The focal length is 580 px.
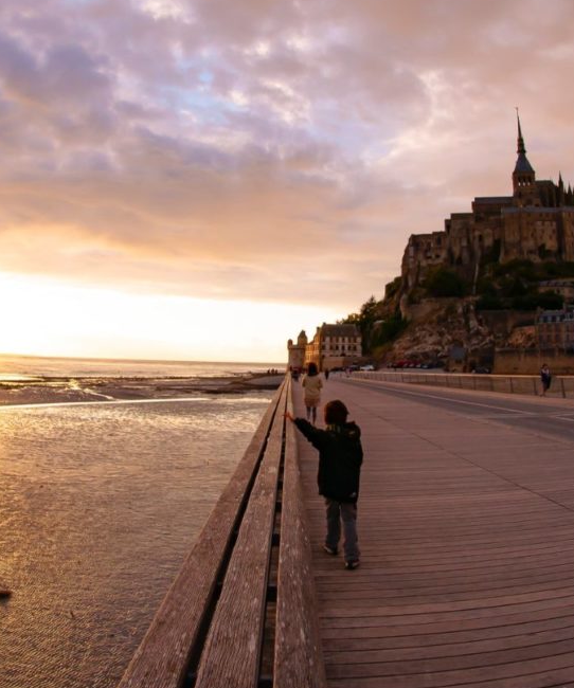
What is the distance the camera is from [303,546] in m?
4.38

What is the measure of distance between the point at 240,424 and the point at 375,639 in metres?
21.5

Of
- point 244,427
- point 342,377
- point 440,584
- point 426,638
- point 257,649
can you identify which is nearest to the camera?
point 257,649

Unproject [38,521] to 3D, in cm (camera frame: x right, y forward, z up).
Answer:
(-374, 927, -268)

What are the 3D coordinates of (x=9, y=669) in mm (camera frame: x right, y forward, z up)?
(-2235, 5040, -2630)

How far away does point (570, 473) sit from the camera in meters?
8.02

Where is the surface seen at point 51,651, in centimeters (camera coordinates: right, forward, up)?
(-200, 530, -263)

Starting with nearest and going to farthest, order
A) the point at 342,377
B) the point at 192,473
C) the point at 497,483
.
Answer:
1. the point at 497,483
2. the point at 192,473
3. the point at 342,377

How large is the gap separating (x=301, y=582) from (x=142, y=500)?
757 centimetres

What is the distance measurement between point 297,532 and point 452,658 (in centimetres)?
177

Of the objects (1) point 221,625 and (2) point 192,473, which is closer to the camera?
(1) point 221,625

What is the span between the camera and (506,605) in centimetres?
383

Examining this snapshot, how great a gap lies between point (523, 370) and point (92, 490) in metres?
48.9

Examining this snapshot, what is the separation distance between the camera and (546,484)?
292 inches

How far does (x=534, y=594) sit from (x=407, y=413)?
14.9 metres

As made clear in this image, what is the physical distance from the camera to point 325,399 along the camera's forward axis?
85.7 feet

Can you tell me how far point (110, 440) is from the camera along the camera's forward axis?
18610mm

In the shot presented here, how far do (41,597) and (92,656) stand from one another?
162cm

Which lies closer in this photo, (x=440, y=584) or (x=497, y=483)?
(x=440, y=584)

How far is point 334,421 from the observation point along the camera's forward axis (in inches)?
194

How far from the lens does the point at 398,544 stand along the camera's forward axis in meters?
5.25

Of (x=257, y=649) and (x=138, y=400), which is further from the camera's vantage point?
(x=138, y=400)

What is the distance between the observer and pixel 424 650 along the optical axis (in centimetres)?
328
